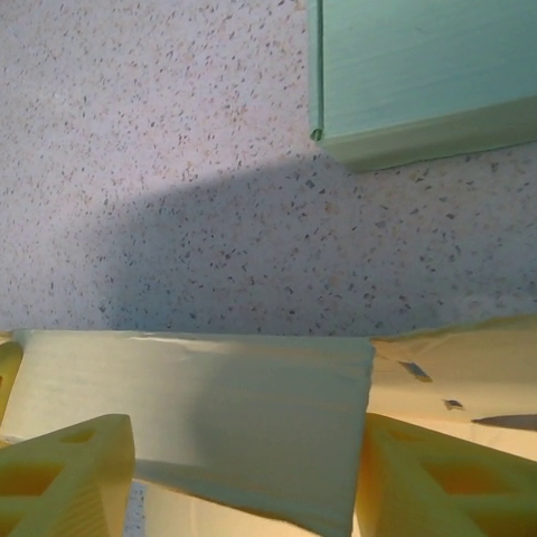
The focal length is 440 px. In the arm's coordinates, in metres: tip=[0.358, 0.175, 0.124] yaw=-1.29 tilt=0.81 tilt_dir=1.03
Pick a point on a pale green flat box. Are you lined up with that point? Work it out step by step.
Pale green flat box: at (443, 67)
Where the gripper would land if lowered vertically: (238, 435)
Offset right in the image: about 0.033 m
Offset up in the image: about 0.104 m
Image right, in the arm's axes = (cos(yaw), sin(yaw)) = (cos(-1.29), sin(-1.29)) = (0.277, -0.961)
Image up, in the arm's axes = (-sin(yaw), cos(yaw)) = (0.961, 0.277)
Move = offset right * image right + offset up * image up = 0.033 * (0.277, -0.961) + 0.104 * (0.961, 0.277) = (0.109, -0.003) m
Goal = tip + move = (0.358, 0.175) + (0.109, -0.003) = (0.467, 0.172) m
Distance to move = sqrt(0.109^2 + (-0.003)^2) = 0.109 m
Lined up (within 0.02 m)? 0.109 >= 0.02, so no
